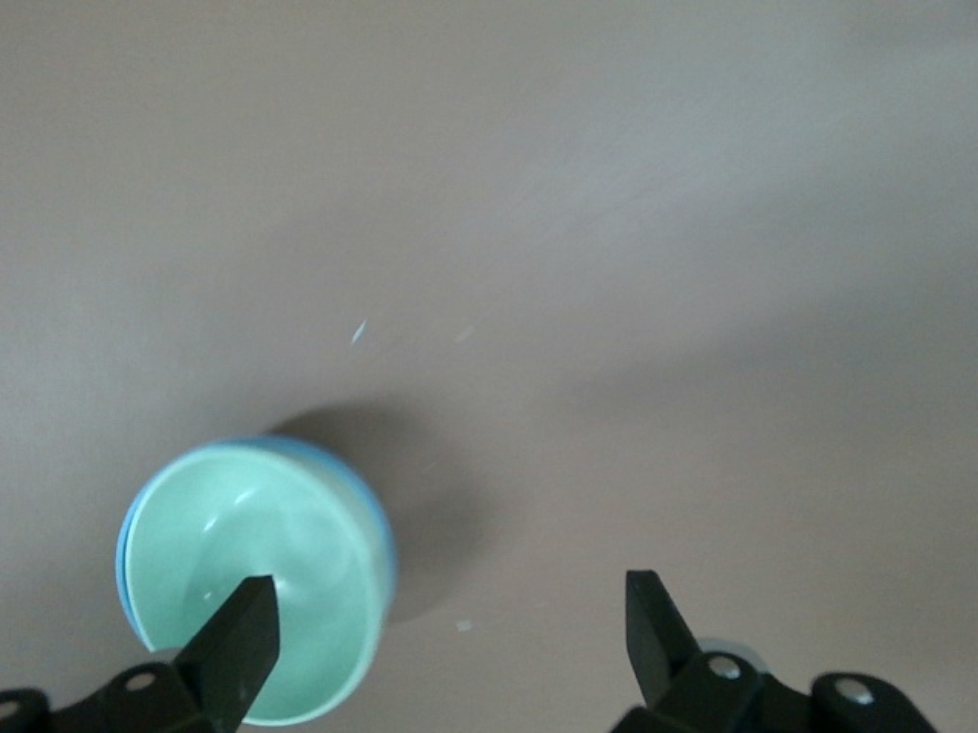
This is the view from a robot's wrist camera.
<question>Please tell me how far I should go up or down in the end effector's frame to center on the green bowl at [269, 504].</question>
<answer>Down by 0.9 in</answer>
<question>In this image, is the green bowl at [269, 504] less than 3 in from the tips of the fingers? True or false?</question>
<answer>False</answer>
